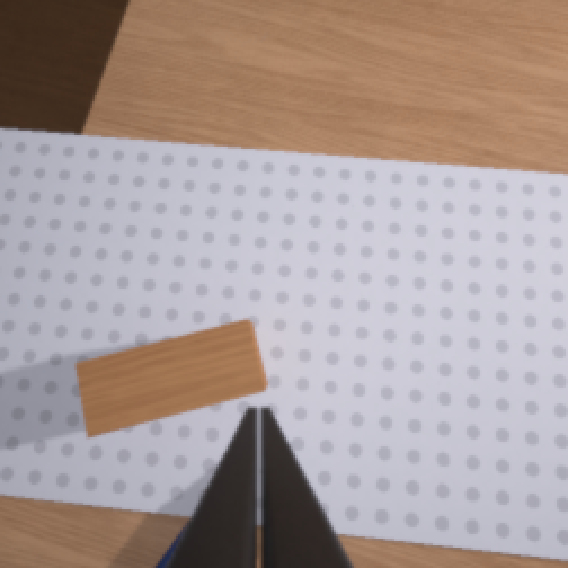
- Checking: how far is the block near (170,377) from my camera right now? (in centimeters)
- 27.1cm
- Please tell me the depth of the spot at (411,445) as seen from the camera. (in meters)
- 0.319m
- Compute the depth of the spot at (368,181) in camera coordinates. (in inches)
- 13.3in
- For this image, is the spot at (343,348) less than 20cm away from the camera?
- nope
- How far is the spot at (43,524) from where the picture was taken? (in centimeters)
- 31.5cm
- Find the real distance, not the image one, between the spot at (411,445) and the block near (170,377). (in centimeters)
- 15.4cm
